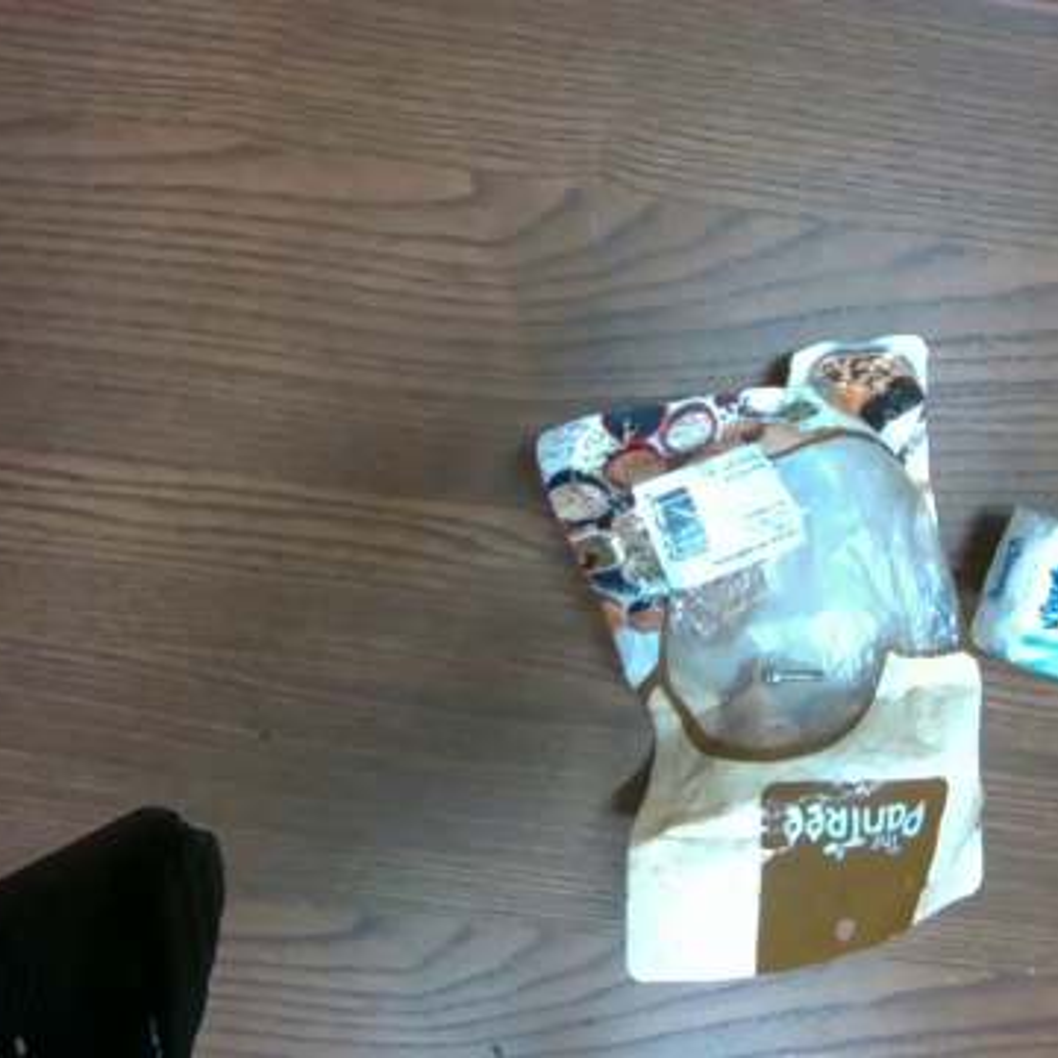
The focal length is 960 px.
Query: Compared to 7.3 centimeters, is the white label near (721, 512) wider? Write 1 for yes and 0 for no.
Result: 0
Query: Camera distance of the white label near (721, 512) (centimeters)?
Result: 31.7
